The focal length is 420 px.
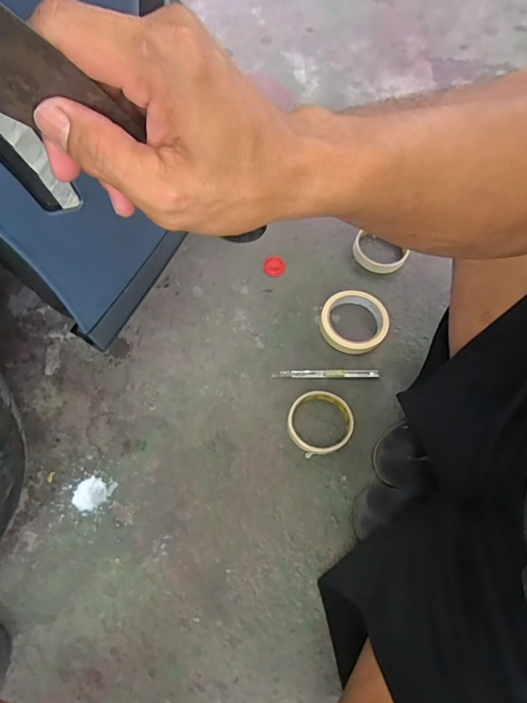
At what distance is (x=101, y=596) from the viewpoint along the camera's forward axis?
466mm

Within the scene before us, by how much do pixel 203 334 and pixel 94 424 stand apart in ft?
0.67

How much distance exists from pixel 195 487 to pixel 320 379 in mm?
231

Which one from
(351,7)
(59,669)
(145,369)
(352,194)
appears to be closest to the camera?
(352,194)

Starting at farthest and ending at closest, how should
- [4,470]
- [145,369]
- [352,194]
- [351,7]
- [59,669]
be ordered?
[351,7] → [145,369] → [59,669] → [4,470] → [352,194]

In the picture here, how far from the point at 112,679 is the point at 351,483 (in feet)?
1.18

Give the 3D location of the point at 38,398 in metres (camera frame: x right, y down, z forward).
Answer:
(-0.319, 0.068, 0.560)

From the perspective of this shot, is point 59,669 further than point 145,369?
No

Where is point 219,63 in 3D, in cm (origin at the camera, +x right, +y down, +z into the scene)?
(-1.8, -11.3, 16.9)

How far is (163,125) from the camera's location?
17.2cm

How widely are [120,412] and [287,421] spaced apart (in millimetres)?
233

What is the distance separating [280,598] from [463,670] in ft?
0.69

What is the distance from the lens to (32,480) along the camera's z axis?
1.689 feet

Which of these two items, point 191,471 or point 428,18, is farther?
point 428,18

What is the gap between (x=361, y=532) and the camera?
503mm

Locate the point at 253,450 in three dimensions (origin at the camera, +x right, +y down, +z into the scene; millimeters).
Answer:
(-16, 135, 556)

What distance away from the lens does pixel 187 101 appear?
163 mm

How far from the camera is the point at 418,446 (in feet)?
1.80

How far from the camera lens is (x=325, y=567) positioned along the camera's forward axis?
503 mm

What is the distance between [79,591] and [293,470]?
301 mm

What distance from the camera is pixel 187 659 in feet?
1.47

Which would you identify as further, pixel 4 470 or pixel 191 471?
pixel 191 471

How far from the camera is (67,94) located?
0.558 feet
